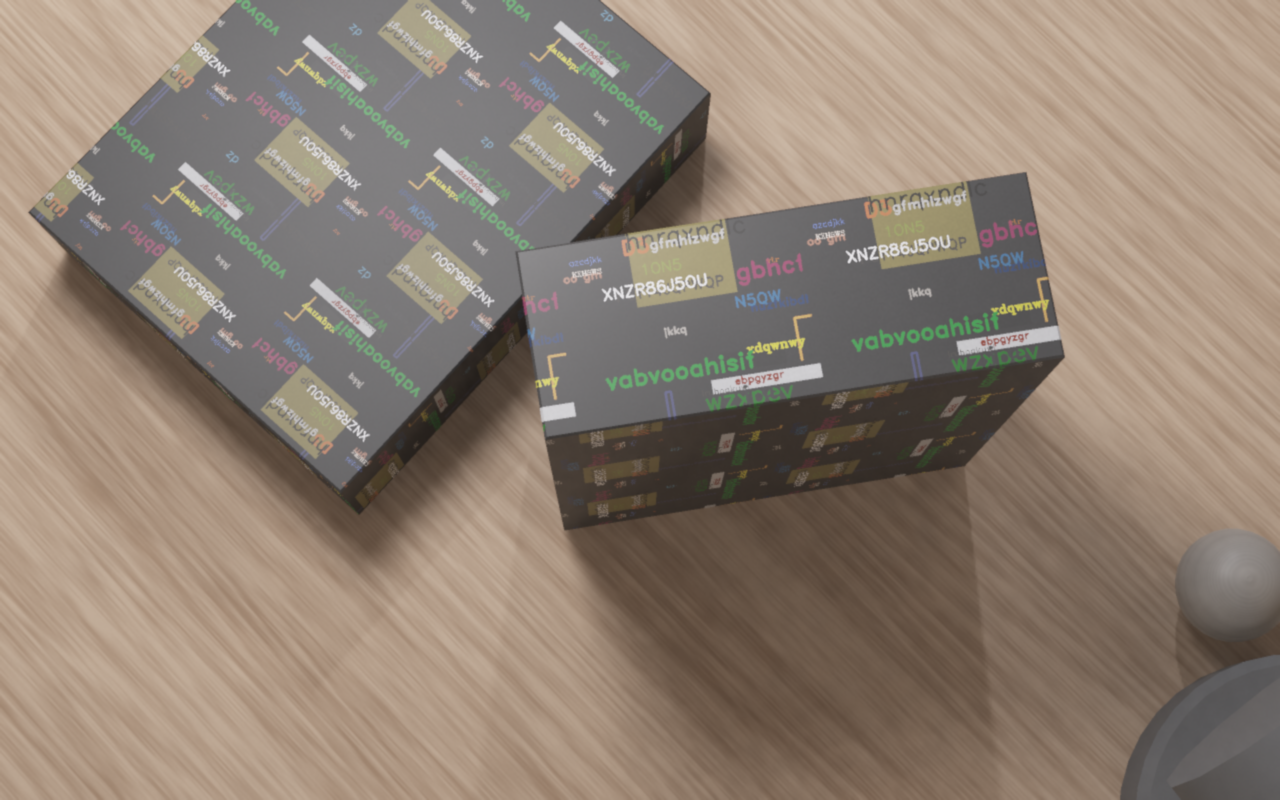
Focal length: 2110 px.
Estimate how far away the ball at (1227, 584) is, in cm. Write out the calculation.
True size ~ 4.2 cm
Edge pixels: (1227, 529), (1227, 641)
Size in the image = 641 - 529 = 112 px
Depth = focal length * true size / size in the image = 2110 * 4.2 / 112 = 79.1 cm
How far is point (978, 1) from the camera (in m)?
0.87
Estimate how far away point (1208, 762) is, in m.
0.69
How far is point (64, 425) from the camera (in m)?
0.83
